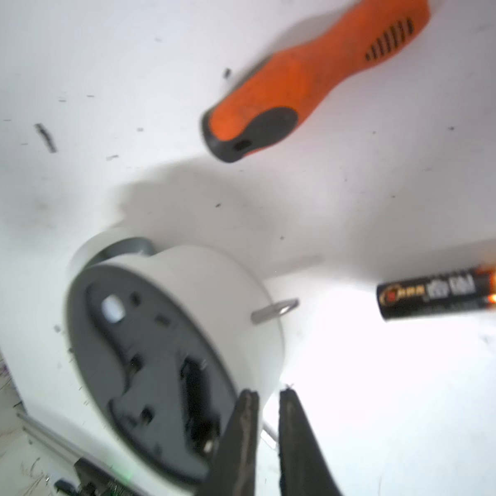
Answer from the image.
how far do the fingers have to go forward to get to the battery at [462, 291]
0.015 metres
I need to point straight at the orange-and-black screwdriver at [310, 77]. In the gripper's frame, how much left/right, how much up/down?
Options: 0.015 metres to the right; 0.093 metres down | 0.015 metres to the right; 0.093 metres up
0.015 metres to the right; 0.093 metres up
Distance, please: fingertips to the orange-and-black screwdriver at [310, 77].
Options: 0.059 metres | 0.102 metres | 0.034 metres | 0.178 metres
0.102 metres
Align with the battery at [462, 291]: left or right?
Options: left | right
right
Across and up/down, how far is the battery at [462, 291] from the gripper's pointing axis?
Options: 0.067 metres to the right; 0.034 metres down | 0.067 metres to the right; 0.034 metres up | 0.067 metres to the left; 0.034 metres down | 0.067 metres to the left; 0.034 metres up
0.067 metres to the right; 0.034 metres up
